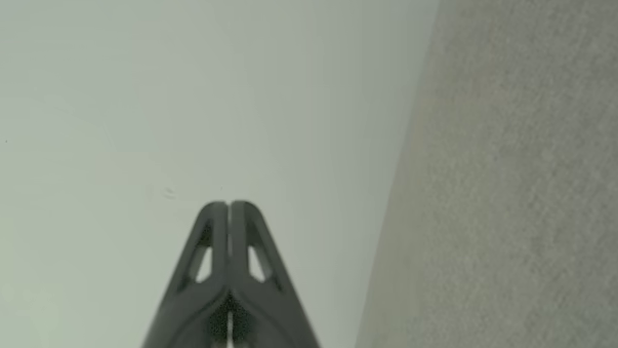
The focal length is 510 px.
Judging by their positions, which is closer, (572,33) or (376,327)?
(572,33)

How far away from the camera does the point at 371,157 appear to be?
69.5cm

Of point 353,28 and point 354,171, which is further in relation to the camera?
point 354,171

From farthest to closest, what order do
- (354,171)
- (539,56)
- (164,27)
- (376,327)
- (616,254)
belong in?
(354,171) > (164,27) > (376,327) > (539,56) > (616,254)

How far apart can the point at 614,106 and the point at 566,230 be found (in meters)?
0.050

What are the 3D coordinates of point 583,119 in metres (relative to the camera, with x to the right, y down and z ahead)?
(0.099, -0.020, 0.200)

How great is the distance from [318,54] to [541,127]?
412 mm

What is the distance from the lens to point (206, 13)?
1.856 ft

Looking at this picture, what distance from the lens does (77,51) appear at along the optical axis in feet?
1.867

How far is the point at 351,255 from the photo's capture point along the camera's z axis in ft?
2.595

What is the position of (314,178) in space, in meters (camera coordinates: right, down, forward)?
(0.005, 0.005, 0.705)

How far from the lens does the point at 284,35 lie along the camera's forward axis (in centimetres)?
59.0

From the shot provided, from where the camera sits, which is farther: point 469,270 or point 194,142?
point 194,142

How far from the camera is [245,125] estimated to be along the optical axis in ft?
2.126

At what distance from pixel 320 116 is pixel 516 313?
17.41 inches

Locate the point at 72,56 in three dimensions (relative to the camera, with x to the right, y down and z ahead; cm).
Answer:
(-28.6, -14.4, 57.2)

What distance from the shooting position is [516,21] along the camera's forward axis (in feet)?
0.804

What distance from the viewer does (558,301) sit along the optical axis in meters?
0.212

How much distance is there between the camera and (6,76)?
57.4 cm

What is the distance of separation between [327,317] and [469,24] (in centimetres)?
65.9

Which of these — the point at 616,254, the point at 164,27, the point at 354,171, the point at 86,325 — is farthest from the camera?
the point at 86,325

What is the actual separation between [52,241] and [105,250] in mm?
81

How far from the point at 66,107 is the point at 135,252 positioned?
0.253 m
